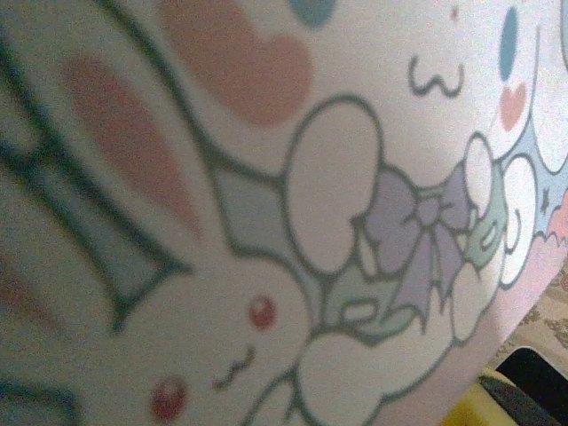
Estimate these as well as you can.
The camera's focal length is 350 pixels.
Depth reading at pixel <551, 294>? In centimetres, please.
53.4
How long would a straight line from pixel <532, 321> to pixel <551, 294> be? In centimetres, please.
5.2
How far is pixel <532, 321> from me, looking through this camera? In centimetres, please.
53.9
